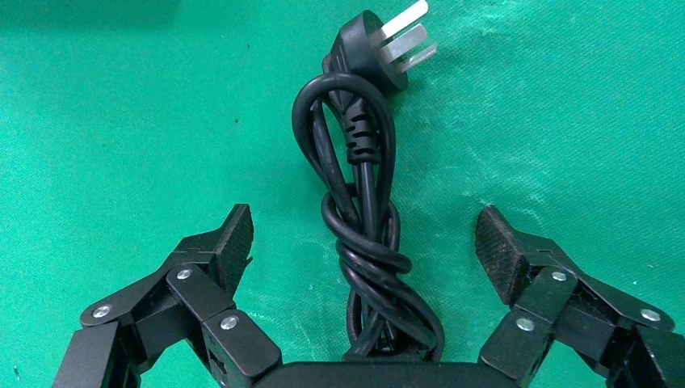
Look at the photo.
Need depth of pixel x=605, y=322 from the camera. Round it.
9 cm
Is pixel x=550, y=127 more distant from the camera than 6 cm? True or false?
true
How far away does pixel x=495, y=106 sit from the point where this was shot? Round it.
16 cm
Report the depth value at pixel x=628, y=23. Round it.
15 cm
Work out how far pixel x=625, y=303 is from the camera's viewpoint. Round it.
9 cm
